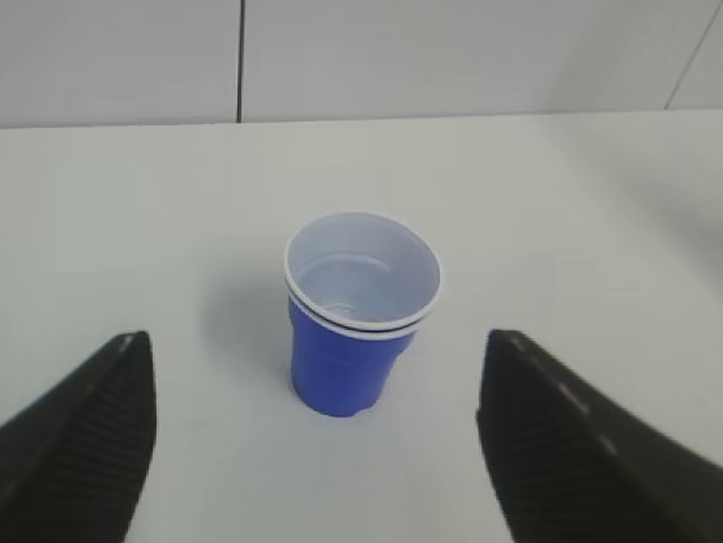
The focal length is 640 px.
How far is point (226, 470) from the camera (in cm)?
30.2
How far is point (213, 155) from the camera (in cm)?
48.1
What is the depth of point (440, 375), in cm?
35.6
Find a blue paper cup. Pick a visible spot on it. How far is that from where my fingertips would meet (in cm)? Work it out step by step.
Where the fingertips would meet: pixel (317, 377), depth ≈ 12.0 cm
Blue paper cup: pixel (362, 274), depth ≈ 32.6 cm
Forward = object depth - fingertip depth = 32.6 - 12.0 = 20.6 cm
Right of the fingertips ≈ 2.6 cm
Down from the fingertips ≈ 0.2 cm
Straight-line distance = sqrt(forward^2 + right^2 + down^2) = sqrt(20.6^2 + 2.6^2 + 0.2^2) = 20.8 cm
